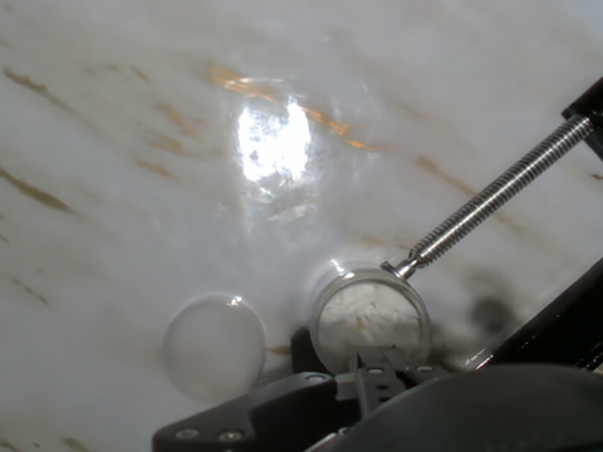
Prompt: What distance is the lid at [215, 345] from the camera at? Use cm. Digits only.
Response: 37

Prompt: What distance is the jar at [369, 318] from the camera at? Use cm. Digits only.
Response: 32

Prompt: What distance is the spot at pixel [239, 52] from the camera at? Use cm. Digits only.
Response: 37

